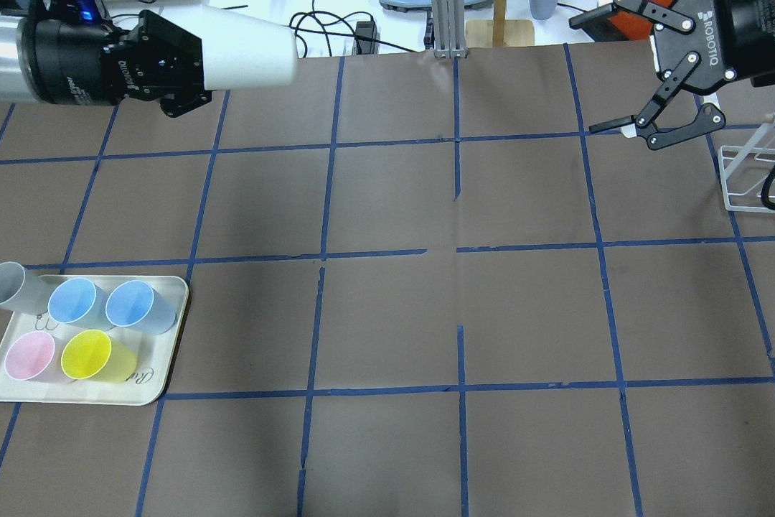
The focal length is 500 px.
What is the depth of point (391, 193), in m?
0.939
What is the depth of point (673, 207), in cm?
89.6
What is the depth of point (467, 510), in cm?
71.3
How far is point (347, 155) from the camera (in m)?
0.982
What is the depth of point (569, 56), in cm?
104.4
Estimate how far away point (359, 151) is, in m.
0.983
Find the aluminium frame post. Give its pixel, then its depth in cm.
(448, 16), 97.1 cm
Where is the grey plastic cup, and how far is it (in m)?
(10, 286), 0.833 m
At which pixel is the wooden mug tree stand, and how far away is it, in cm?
(500, 31), 116.9 cm
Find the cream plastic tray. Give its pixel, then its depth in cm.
(99, 340), 79.9 cm
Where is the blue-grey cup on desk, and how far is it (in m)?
(540, 9), 1.189 m
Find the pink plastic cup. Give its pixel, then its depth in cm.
(31, 355), 80.0 cm
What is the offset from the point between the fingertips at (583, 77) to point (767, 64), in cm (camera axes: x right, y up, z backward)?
11.2, -2.0, 8.0
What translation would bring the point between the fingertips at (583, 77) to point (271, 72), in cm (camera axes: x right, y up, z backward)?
-29.1, 2.1, -4.8
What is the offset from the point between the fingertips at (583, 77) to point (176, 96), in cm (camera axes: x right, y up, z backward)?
-40.6, 1.1, -8.8
